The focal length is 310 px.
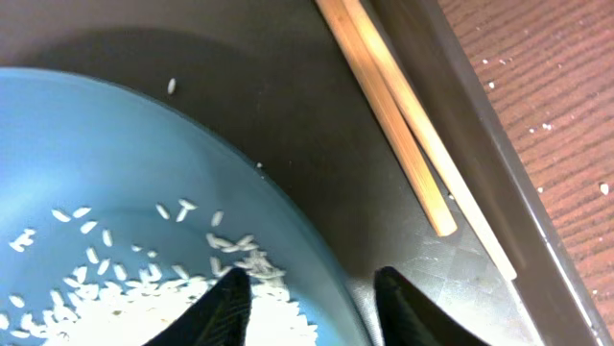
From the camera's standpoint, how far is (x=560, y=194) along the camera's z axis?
0.370 feet

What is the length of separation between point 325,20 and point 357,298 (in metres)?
0.106

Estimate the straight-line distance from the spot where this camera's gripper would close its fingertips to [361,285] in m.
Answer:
0.033

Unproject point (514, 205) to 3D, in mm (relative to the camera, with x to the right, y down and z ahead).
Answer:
(74, 11, 112)

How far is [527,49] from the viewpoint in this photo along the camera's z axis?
0.112 metres

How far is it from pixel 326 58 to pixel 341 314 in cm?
9.5

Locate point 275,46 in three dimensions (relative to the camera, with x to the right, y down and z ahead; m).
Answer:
(-0.013, -0.049, 0.119)

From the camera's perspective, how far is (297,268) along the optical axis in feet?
0.379

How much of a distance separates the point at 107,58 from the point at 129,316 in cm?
10.5

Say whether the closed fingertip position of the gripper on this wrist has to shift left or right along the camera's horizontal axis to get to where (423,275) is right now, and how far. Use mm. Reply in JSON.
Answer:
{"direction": "right", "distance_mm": 44}

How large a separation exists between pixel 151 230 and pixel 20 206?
0.180ft

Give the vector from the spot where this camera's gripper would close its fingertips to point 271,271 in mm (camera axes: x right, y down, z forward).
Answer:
(-13, 3, 22)

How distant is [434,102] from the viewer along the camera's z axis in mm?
113

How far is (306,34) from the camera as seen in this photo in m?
0.118

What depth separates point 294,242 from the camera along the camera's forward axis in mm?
115

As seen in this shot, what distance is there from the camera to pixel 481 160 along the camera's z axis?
0.367 ft

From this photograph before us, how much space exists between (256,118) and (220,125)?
0.015 m

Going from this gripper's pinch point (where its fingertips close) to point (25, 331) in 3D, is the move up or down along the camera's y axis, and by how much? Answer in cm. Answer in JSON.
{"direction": "down", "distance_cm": 3.3}

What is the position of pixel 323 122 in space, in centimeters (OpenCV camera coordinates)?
(0.5, -1.9, 11.8)

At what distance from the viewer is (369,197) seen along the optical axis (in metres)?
0.118

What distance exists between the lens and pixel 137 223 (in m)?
0.123
